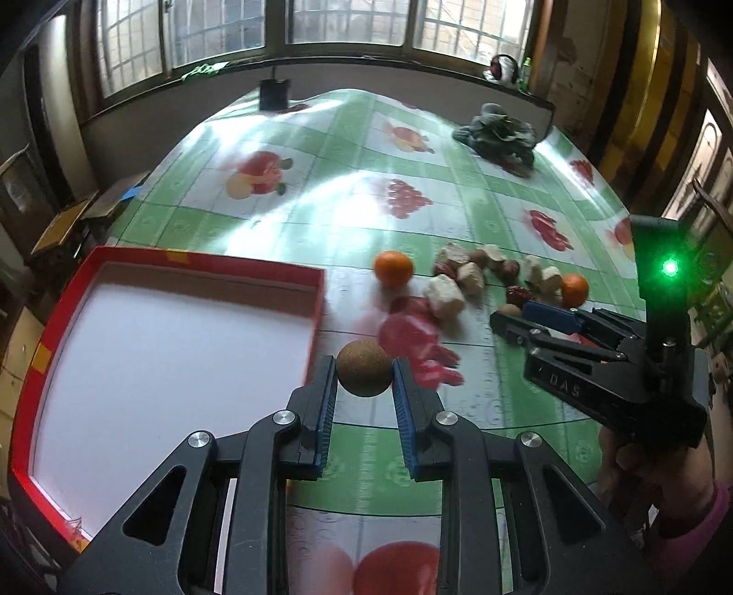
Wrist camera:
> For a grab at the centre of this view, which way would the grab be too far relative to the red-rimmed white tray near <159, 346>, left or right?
right
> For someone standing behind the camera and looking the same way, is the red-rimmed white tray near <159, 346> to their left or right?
left
